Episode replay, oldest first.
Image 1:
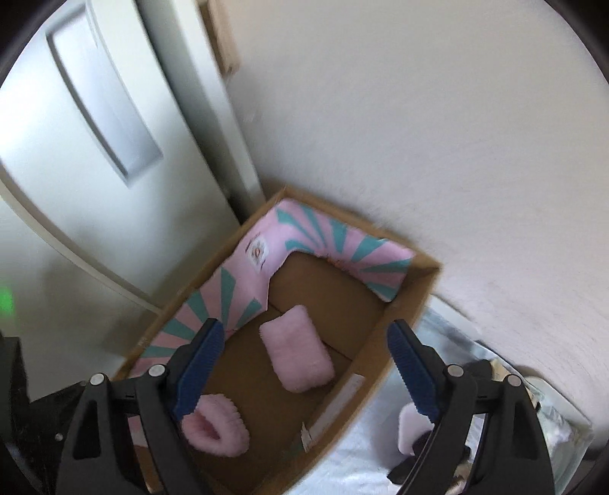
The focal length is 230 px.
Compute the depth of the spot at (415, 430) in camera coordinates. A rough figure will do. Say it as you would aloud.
Eighteen centimetres.
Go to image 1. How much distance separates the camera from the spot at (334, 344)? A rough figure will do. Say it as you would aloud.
Twenty-three centimetres.
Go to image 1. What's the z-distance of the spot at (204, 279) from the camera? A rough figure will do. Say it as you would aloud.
Twenty centimetres.
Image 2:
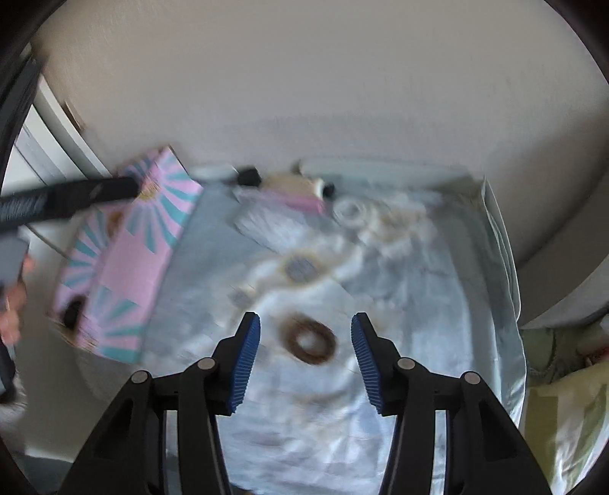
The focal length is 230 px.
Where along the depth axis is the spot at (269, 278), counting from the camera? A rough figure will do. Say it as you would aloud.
Twenty-four centimetres.
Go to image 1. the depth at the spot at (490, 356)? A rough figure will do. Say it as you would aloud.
Eighteen centimetres.
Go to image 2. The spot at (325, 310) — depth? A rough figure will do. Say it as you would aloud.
Twenty-two centimetres.
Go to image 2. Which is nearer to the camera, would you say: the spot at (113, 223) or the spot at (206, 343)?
The spot at (206, 343).
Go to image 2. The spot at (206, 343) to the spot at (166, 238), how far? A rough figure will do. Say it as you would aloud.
Sixteen centimetres.
